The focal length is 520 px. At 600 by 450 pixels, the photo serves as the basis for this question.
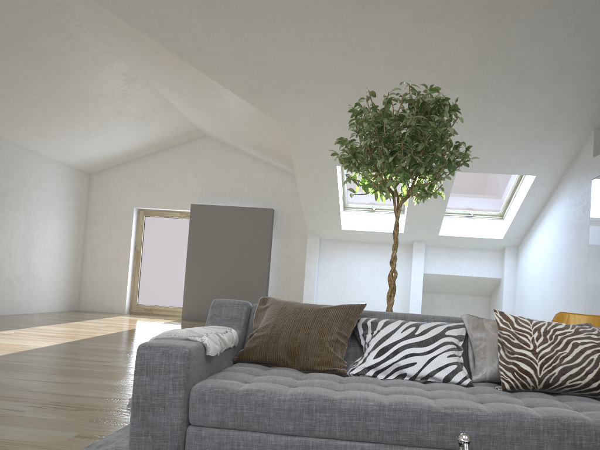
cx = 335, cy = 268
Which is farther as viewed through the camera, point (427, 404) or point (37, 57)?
point (37, 57)

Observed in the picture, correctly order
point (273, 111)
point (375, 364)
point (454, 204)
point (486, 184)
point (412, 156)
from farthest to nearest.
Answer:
1. point (454, 204)
2. point (486, 184)
3. point (273, 111)
4. point (412, 156)
5. point (375, 364)

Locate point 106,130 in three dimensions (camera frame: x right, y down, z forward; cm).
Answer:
(-393, -236, 891)

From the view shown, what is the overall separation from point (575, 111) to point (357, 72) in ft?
8.12

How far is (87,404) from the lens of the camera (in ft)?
10.1

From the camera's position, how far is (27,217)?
8789mm

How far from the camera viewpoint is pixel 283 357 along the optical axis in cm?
236

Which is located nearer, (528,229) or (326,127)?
(326,127)

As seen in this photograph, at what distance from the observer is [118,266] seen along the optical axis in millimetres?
10452

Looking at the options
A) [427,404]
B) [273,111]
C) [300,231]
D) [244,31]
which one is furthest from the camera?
[300,231]

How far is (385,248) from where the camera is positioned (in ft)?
30.2

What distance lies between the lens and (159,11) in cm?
510

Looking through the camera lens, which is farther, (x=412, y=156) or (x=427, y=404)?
(x=412, y=156)

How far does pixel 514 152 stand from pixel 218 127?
192 inches

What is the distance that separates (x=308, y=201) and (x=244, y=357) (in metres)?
5.92

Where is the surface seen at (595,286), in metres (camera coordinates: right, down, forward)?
(2.85, 0.20, 5.72)

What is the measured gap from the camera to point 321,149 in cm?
688

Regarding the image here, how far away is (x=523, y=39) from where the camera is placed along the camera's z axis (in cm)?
500

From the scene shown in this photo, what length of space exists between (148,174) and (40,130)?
244 cm

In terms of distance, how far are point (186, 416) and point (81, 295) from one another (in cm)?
975

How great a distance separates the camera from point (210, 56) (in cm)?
557

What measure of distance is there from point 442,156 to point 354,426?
174 centimetres

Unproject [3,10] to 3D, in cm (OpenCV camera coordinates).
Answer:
(-353, -273, 552)
